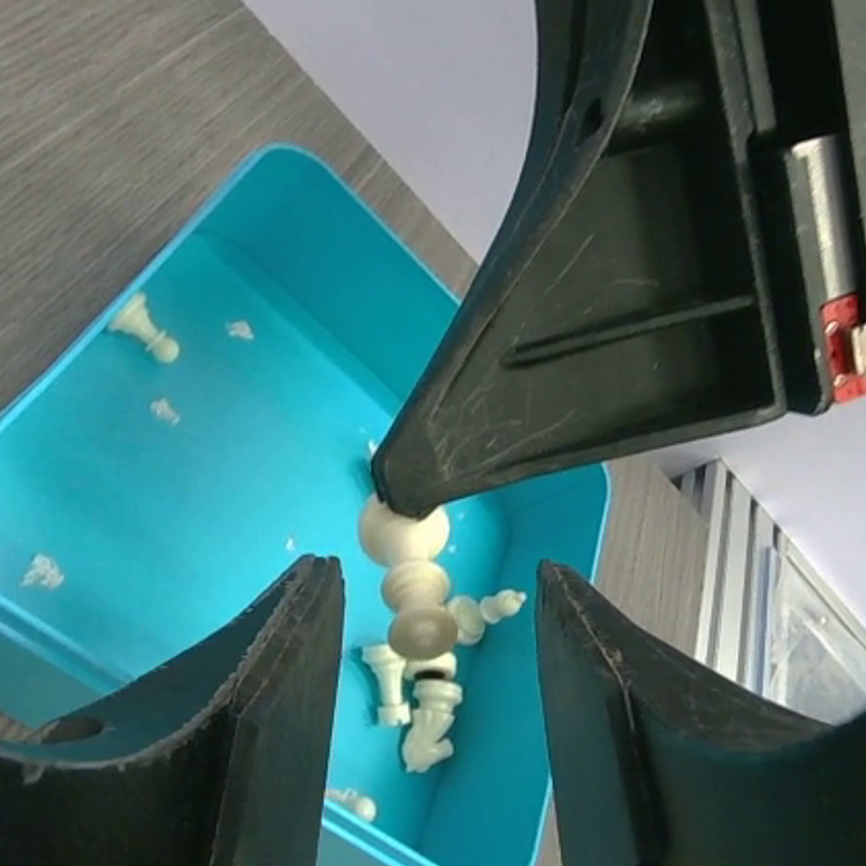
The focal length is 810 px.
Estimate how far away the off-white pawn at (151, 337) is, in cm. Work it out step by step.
True size ~ 2.2 cm
Edge pixels: (122, 308), (173, 359)
Apparent size = sqrt((173 - 122)**2 + (359 - 308)**2) = 72 px
Distance = focal length * true size / apparent size = 810 * 2.2 / 72 = 24.8 cm
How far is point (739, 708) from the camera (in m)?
0.081
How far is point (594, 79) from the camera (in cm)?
14.6
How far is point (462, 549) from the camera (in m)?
0.338
